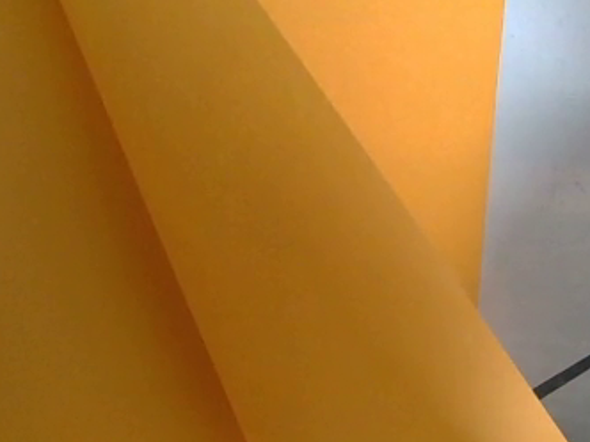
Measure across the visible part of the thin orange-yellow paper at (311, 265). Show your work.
True size ~ 2.8 cm
Endpoints: (195, 316), (413, 221)
Size in the image = sqrt((413 - 195)**2 + (316 - 221)**2) = 238 px
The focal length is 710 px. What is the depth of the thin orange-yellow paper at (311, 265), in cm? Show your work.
Distance = focal length * true size / size in the image = 710 * 2.8 / 238 = 8.4 cm
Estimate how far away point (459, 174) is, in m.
0.128
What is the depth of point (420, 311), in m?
0.085
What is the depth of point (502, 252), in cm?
14.5
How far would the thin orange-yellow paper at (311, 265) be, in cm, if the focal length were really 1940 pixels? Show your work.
Distance = focal length * true size / size in the image = 1940 * 2.8 / 238 = 22.8 cm
